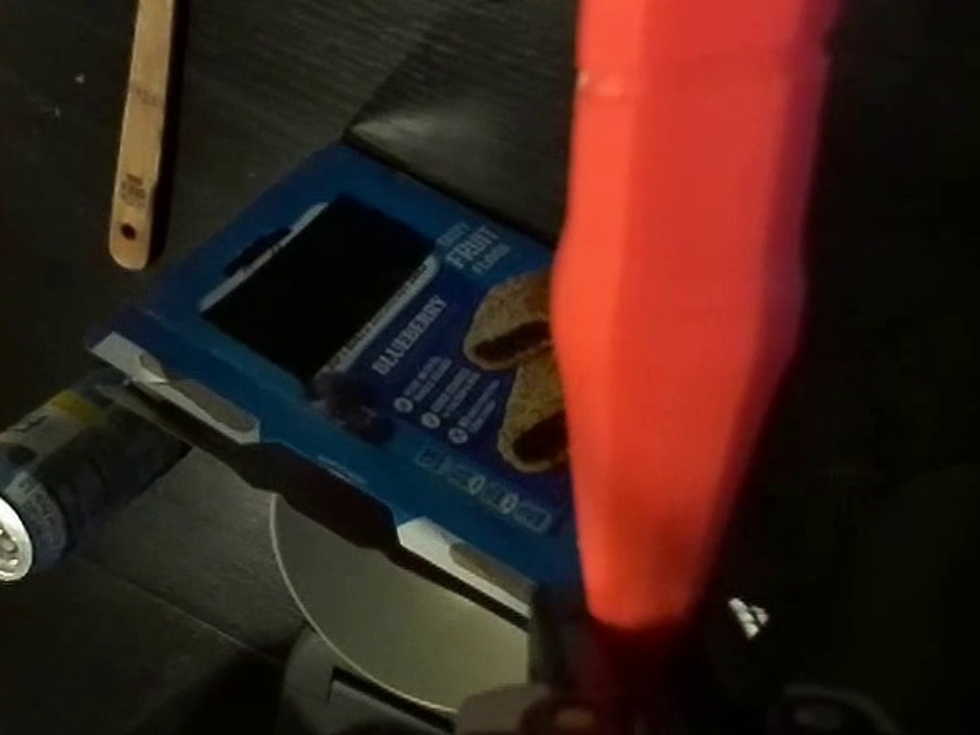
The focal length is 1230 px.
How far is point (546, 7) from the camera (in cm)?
46.6
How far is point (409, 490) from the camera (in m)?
0.41
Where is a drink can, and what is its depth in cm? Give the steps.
Position in the image: (55, 485)
Edge pixels: (11, 426), (96, 527)
Span in pixels = √((96 − 11)² + (527 − 426)²) = 132 px
Physical span ≈ 6.4 cm
Depth = focal length × physical span ÷ span in pixels = 1230 × 6.4 ÷ 132 = 59.6 cm
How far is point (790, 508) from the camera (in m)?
0.53
